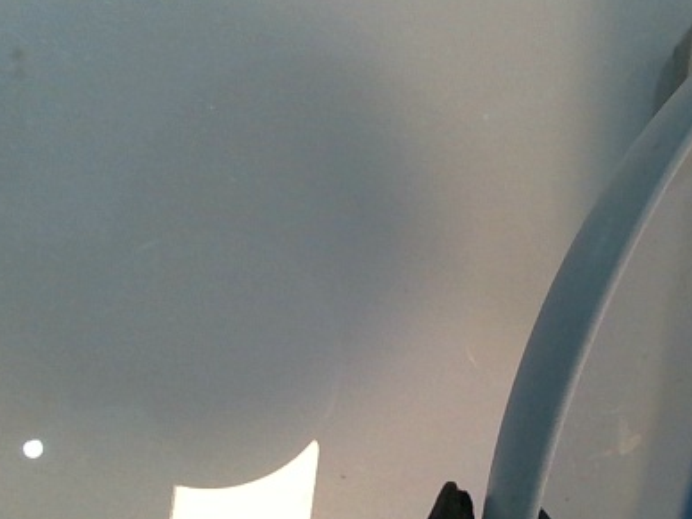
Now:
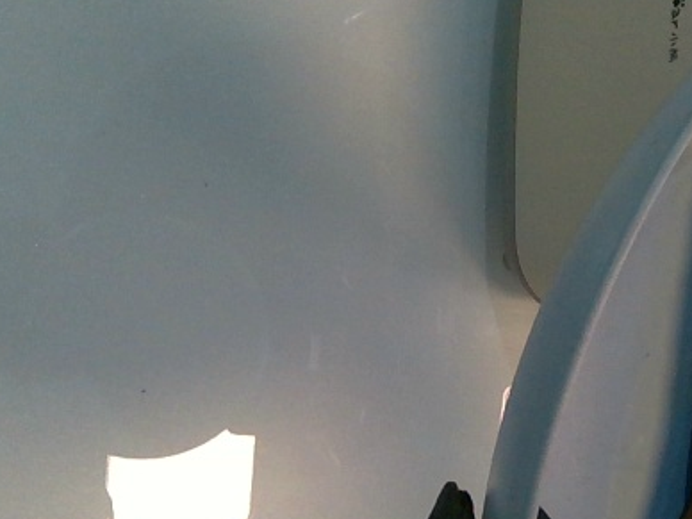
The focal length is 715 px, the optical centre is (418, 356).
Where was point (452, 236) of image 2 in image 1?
hidden
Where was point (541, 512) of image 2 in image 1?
on the gripper
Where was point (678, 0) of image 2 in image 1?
out of view
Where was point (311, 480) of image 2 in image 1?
out of view
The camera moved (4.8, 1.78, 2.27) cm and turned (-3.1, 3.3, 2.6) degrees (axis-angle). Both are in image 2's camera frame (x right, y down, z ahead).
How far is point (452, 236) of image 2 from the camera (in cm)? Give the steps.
Same point in image 1: hidden, so can't triangulate
Depth by eye: about 38.6 cm
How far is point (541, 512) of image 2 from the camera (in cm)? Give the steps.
Same point in image 1: it moves with the camera, so can't triangulate
Depth by eye: about 8.8 cm
